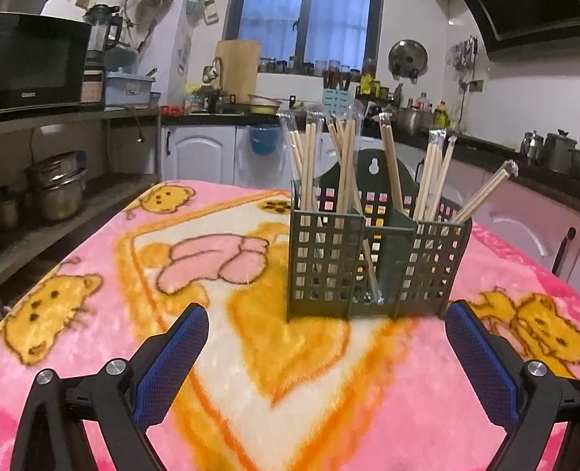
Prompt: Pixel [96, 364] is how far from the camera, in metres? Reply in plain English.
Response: The camera sees pixel [96, 364] at a depth of 0.189 m.

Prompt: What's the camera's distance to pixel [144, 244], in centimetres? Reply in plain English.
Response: Pixel [144, 244] is at a depth of 39.5 cm.

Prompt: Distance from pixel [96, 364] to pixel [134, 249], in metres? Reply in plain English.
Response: A straight line from pixel [134, 249] to pixel [96, 364] would be 0.216 m long.

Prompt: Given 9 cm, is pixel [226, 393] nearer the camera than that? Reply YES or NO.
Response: NO

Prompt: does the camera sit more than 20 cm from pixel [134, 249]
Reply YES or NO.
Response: YES

